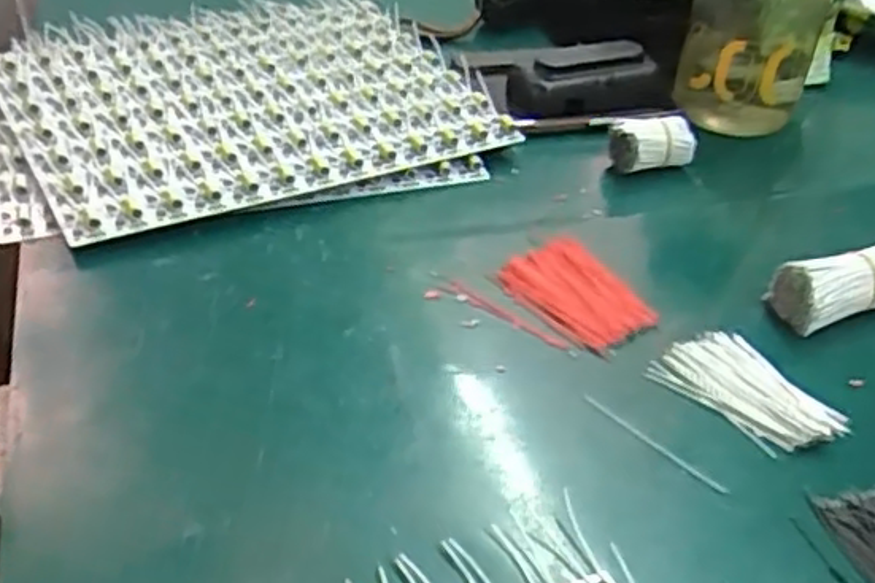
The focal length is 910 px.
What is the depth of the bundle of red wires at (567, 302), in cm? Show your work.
Endpoints: (525, 252), (628, 340)
Physical span: about 7.4 cm
Span in the image = sqrt((628 - 525)^2 + (340 - 252)^2) = 135 px
Distance from the camera = focal length * physical span / span in the image = 910 * 7.4 / 135 = 49.9 cm
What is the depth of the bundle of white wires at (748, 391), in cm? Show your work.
Endpoints: (674, 343), (834, 441)
Physical span: about 9.4 cm
Span in the image = sqrt((834 - 674)^2 + (441 - 343)^2) = 188 px
Distance from the camera = focal length * physical span / span in the image = 910 * 9.4 / 188 = 45.5 cm
